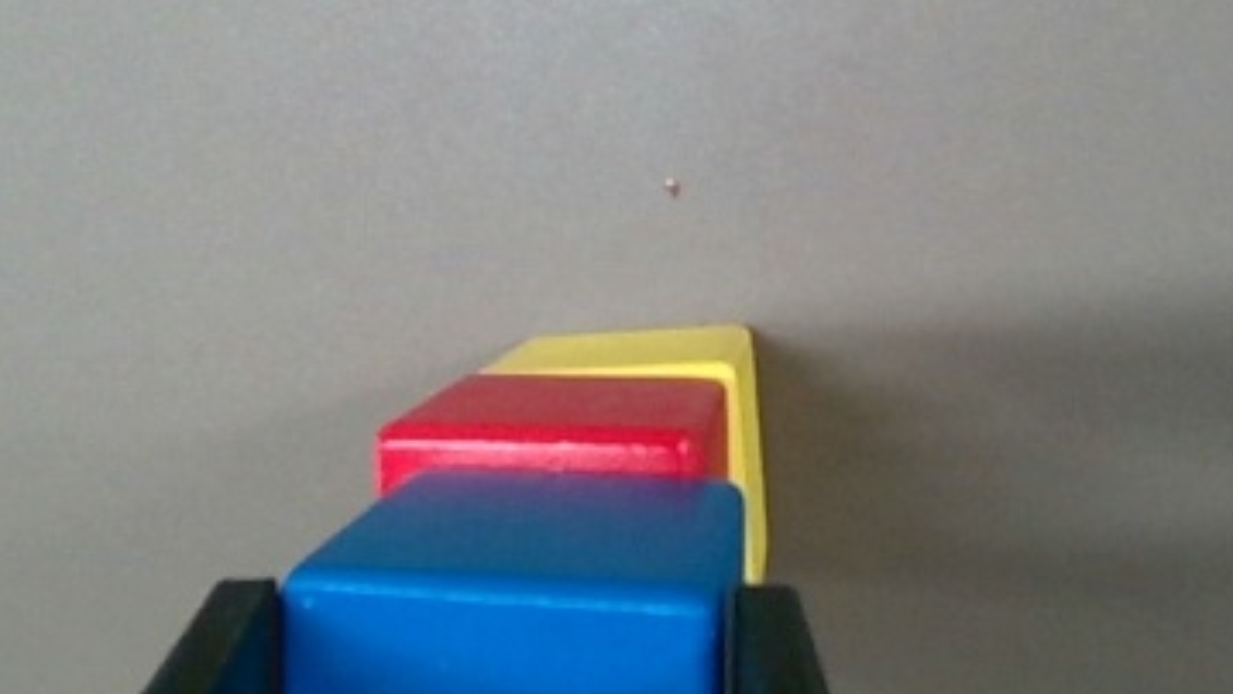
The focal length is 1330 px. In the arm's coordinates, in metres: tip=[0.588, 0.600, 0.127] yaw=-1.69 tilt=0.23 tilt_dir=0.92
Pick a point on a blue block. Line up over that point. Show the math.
Blue block: pixel (506, 640)
Going straight down, the gripper lands at: (515, 657)
Offset right in the image ≈ 0.004 m
Offset up in the image ≈ 0.009 m
Image right, in the arm's axes = (cos(yaw), sin(yaw)) = (cos(-1.69), sin(-1.69)) = (-0.119, -0.993)
Image up, in the arm's axes = (-sin(yaw), cos(yaw)) = (0.993, -0.119)
Move = offset right × image right + offset up × image up = 0.004 × (-0.119, -0.993) + 0.009 × (0.993, -0.119) = (0.008, -0.005) m
New position = tip + move = (0.588, 0.600) + (0.008, -0.005) = (0.596, 0.595) m
Distance to move = √(0.008² + (-0.005)²) = 0.009 m
Lined up already (within 0.02 m)? 0.009 < 0.02, so yes
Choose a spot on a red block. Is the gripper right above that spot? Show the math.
Red block: pixel (492, 424)
Going straight down, the gripper lands at: (515, 657)
Offset right in the image ≈ -0.012 m
Offset up in the image ≈ 0.022 m
Image right, in the arm's axes = (cos(yaw), sin(yaw)) = (cos(-1.69), sin(-1.69)) = (-0.119, -0.993)
Image up, in the arm's axes = (-sin(yaw), cos(yaw)) = (0.993, -0.119)
Move = offset right × image right + offset up × image up = -0.012 × (-0.119, -0.993) + 0.022 × (0.993, -0.119) = (0.023, 0.009) m
New position = tip + move = (0.588, 0.600) + (0.023, 0.009) = (0.611, 0.609) m
Distance to move = √(0.023² + 0.009²) = 0.025 m
Lined up (within 0.02 m)? 0.025 ≥ 0.02, so no
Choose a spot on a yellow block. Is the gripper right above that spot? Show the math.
Yellow block: pixel (705, 355)
Going straight down, the gripper lands at: (515, 657)
Offset right in the image ≈ 0.012 m
Offset up in the image ≈ 0.025 m
Image right, in the arm's axes = (cos(yaw), sin(yaw)) = (cos(-1.69), sin(-1.69)) = (-0.119, -0.993)
Image up, in the arm's axes = (-sin(yaw), cos(yaw)) = (0.993, -0.119)
Move = offset right × image right + offset up × image up = 0.012 × (-0.119, -0.993) + 0.025 × (0.993, -0.119) = (0.023, -0.015) m
New position = tip + move = (0.588, 0.600) + (0.023, -0.015) = (0.611, 0.585) m
Distance to move = √(0.023² + (-0.015)²) = 0.027 m
Lined up (within 0.02 m)? 0.027 ≥ 0.02, so no
